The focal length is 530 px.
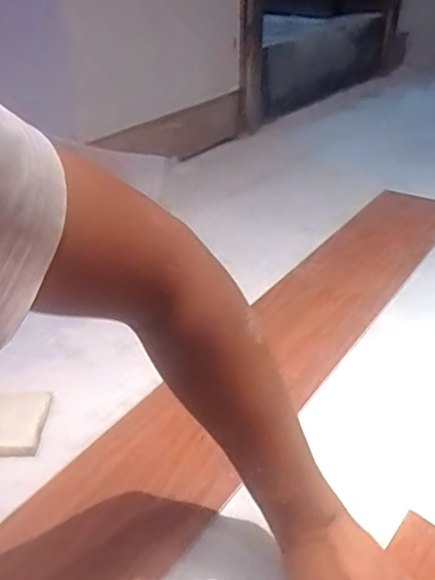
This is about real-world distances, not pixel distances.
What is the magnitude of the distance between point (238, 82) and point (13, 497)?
127.7 centimetres

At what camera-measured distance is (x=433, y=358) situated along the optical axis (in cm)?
83.8

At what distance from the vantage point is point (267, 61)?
169.7cm

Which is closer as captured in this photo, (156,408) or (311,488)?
(311,488)

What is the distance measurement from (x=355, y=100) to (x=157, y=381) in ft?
4.663

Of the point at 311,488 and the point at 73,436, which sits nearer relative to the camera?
the point at 311,488

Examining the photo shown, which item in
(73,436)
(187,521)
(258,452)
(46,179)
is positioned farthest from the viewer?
(73,436)

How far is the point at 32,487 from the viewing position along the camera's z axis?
589 mm

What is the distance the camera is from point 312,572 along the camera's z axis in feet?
1.317

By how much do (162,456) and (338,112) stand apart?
149.5 centimetres

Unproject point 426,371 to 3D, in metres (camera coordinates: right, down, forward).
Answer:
(0.329, 0.132, 0.841)

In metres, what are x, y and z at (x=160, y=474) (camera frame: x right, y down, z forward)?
(-0.066, 0.214, 0.590)

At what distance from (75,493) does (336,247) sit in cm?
66.1

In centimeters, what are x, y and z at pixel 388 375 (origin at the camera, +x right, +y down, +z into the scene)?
(27.8, 14.3, 86.9)

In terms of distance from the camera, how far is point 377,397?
866mm

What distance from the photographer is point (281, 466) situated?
394 millimetres

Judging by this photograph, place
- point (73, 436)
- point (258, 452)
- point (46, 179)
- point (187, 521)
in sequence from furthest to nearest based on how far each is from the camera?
point (73, 436)
point (187, 521)
point (258, 452)
point (46, 179)

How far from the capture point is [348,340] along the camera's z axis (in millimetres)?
776

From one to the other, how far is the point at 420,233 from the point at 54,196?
91.5cm

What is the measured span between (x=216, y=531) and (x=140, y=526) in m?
0.080

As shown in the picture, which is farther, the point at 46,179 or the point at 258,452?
the point at 258,452

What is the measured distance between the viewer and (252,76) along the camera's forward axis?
5.112 ft

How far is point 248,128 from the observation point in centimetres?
157.3
